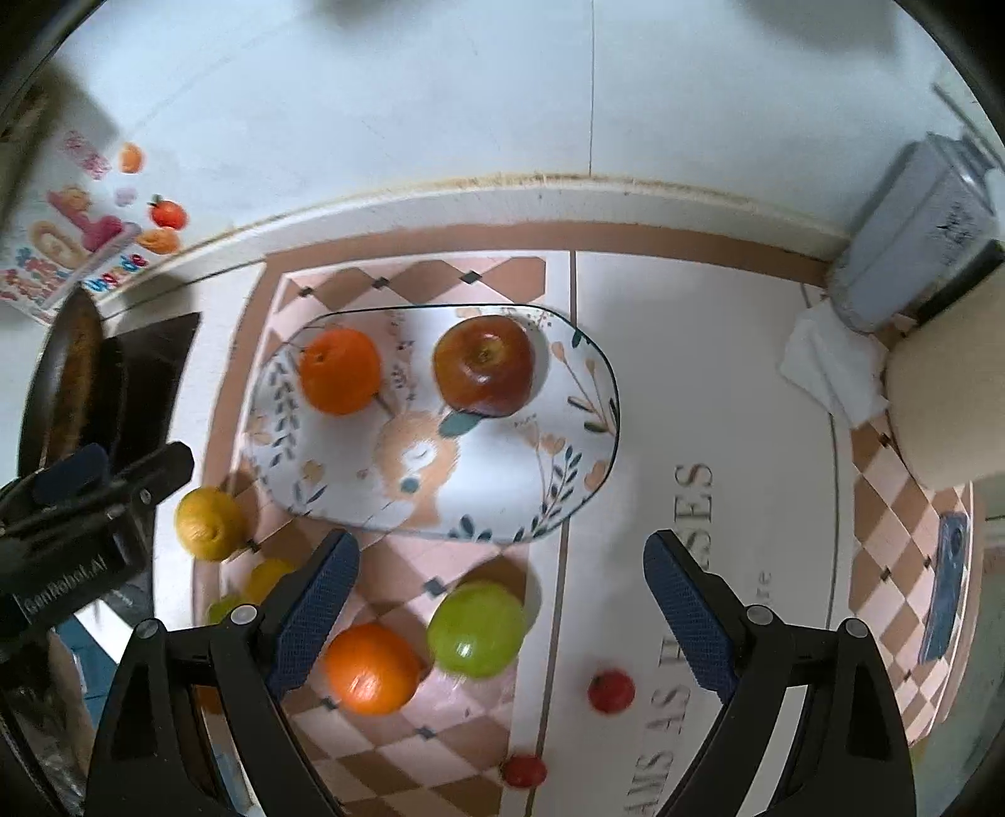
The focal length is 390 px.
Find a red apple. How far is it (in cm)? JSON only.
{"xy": [484, 366], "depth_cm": 21.4}
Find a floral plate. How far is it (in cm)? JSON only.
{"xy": [566, 453], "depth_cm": 24.7}
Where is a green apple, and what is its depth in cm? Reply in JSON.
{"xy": [478, 629], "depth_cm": 19.3}
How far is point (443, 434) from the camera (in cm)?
26.5
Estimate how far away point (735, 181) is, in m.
0.232
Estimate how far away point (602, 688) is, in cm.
19.5
